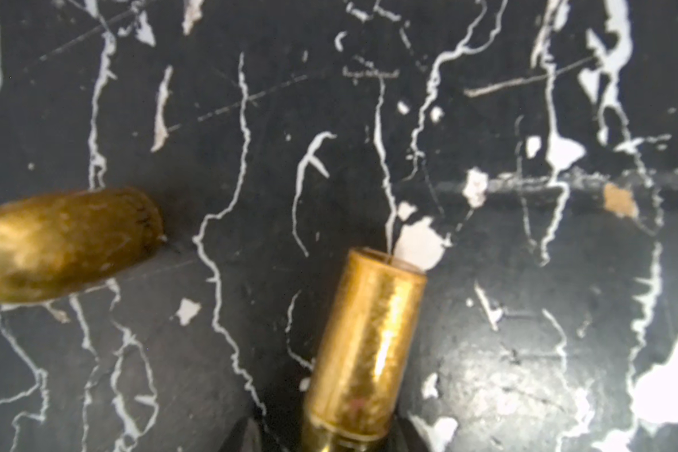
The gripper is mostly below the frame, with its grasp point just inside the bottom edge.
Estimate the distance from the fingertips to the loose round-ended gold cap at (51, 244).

around 0.073 m

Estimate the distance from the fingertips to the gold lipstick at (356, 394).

around 0.026 m

